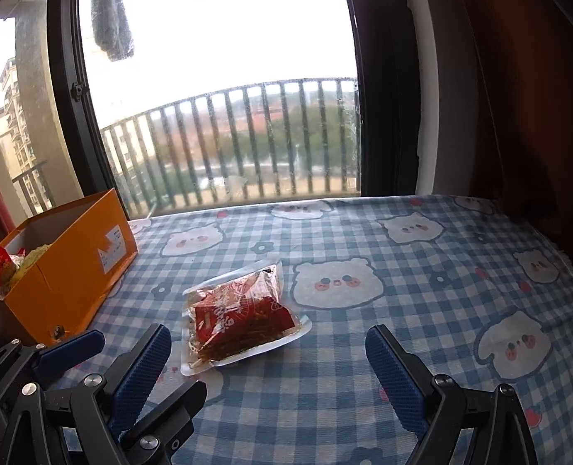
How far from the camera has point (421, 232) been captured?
33.8cm

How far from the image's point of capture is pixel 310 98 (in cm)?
54.0

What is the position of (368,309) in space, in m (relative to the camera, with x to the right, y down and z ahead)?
(0.082, 0.075, 0.235)

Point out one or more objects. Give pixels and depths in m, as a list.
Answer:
- open orange box (69, 271): 0.210 m
- pouch (240, 317): 0.214 m
- balcony railing (253, 146): 0.611 m

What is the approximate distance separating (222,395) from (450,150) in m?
0.545

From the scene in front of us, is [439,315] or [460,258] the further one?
[460,258]

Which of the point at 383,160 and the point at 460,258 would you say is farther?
the point at 383,160

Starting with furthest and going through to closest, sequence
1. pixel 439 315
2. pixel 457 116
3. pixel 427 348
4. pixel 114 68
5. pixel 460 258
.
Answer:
pixel 114 68
pixel 457 116
pixel 460 258
pixel 439 315
pixel 427 348

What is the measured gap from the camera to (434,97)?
1.253 feet

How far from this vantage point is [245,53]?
0.482 metres

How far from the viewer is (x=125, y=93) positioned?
51.0 cm

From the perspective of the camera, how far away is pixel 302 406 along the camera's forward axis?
0.521 feet

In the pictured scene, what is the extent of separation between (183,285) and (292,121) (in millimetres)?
459

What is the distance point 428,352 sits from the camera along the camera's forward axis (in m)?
0.182

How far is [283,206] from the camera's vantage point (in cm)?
43.8

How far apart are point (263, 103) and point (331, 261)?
1.425 feet

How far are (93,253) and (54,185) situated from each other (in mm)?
2610

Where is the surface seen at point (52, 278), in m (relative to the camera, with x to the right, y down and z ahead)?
(-0.245, 0.042, 0.181)
